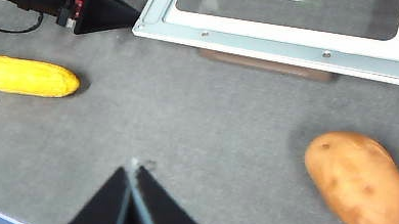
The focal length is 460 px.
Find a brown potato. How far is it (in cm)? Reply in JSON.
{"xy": [359, 181], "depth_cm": 35.6}
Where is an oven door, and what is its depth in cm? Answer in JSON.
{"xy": [298, 9], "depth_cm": 51.7}
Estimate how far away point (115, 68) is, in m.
0.558
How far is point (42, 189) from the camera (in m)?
0.509
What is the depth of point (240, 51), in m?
0.464
